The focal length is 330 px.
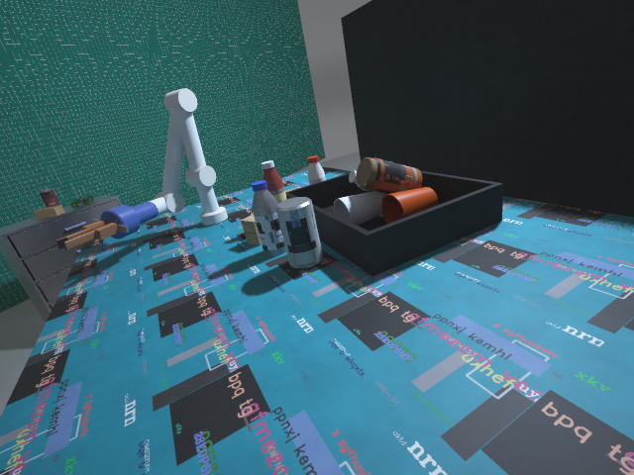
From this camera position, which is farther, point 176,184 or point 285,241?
point 176,184

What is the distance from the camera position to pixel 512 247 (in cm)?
53.5

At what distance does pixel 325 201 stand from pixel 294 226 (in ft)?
1.139

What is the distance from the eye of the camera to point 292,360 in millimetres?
396

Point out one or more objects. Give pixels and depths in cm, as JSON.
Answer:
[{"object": "bottle", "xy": [266, 220], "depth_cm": 65.1}, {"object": "can", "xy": [299, 233], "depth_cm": 57.2}, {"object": "cup", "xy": [408, 203], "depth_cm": 63.8}]

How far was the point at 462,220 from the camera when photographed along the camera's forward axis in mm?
586

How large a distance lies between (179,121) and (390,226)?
667 millimetres

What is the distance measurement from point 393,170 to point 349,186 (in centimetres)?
25.1

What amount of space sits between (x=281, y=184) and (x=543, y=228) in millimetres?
548

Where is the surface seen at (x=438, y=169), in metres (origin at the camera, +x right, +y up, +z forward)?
(0.438, 0.245, 1.179)

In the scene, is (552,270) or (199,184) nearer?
(552,270)

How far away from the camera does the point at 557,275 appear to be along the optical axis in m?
0.448

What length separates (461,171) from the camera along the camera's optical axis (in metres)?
1.096

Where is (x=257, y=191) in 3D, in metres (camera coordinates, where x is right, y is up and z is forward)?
(-0.118, 0.091, 0.643)

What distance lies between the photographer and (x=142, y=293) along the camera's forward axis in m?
0.642

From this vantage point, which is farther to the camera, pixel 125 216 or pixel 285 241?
pixel 125 216

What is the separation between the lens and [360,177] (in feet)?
2.279

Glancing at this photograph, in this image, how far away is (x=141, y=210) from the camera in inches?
32.95
